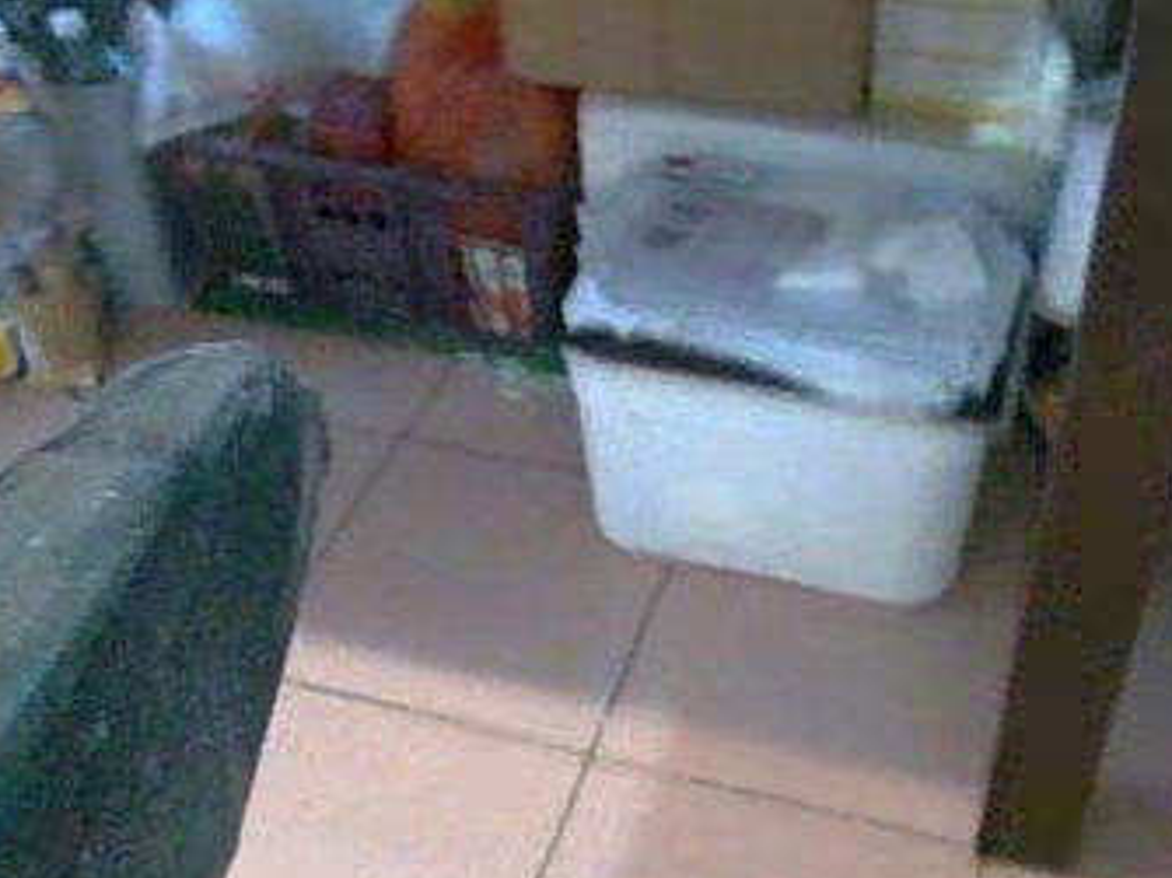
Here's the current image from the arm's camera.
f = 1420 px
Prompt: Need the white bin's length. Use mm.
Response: ~280 mm.

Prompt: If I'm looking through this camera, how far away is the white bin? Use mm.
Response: ~1026 mm.

